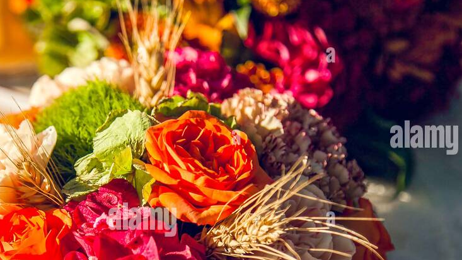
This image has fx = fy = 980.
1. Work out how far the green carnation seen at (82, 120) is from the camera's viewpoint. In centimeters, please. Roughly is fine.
The green carnation seen at (82, 120) sits about 55 cm away.
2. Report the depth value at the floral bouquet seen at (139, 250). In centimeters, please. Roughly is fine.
About 49 cm.
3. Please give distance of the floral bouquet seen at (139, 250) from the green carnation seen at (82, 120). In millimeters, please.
Around 100 mm.
